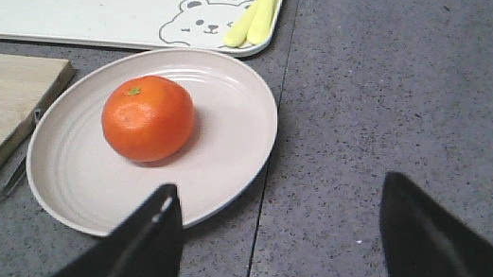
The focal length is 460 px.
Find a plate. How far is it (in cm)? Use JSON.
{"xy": [87, 186], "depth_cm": 36.2}
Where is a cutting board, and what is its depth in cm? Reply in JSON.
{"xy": [16, 84], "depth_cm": 44.5}
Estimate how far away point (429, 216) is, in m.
0.09
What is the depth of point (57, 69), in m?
0.46
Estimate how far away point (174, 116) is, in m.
0.35
